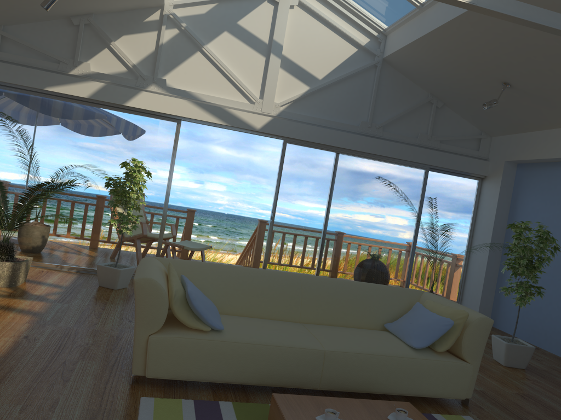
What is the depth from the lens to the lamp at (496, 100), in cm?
537.7
